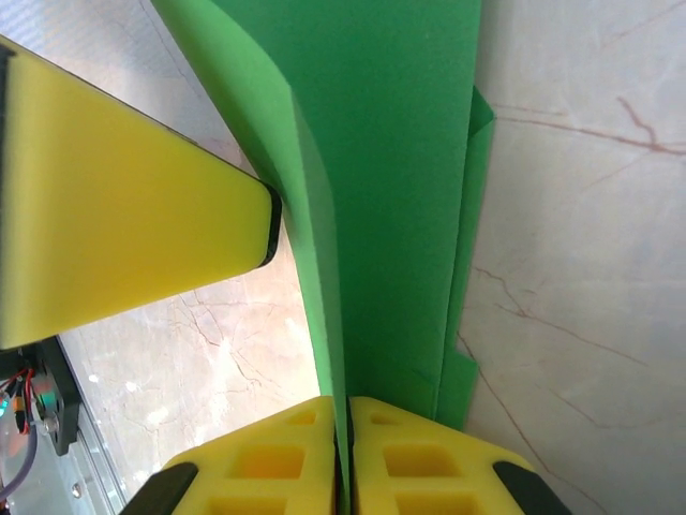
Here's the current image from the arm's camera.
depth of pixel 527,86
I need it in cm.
Pixel 527,86 lies at roughly 6.3 cm from the camera.
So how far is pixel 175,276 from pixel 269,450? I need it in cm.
The 3D distance between pixel 175,276 and pixel 269,450 comes to 3.3 cm.
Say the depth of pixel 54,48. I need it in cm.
The z-distance from the camera to pixel 54,48 is 22.0 cm.
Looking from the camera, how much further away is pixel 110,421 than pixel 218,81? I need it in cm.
The additional distance from the camera to pixel 110,421, beyond pixel 218,81, is 13.5 cm.
